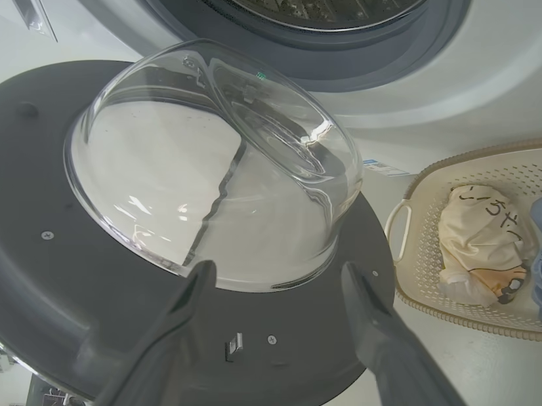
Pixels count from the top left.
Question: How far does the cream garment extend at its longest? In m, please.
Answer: 0.183 metres.

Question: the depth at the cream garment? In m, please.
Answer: 0.466 metres.

